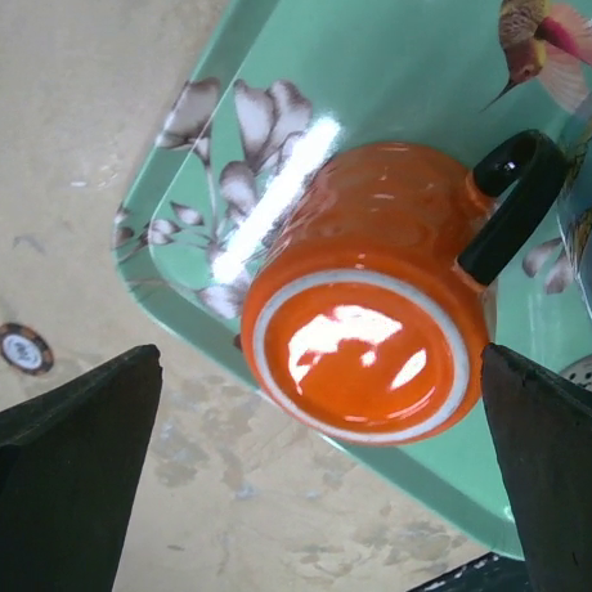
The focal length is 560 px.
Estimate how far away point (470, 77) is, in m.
0.204
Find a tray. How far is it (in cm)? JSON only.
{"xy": [359, 58], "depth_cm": 20.9}
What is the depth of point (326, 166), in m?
0.229
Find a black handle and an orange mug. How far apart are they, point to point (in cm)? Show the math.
Black handle: pixel (534, 170), depth ≈ 15.9 cm
Orange mug: pixel (363, 322), depth ≈ 16.6 cm
Difference across the image ≈ 6.5 cm
Depth difference = 16.6 − 15.9 = 0.7 cm
Straight-line distance = √(difference across the image² + depth difference²) = √(6.5² + 0.7²) = 6.5 cm
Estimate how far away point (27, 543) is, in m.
0.083
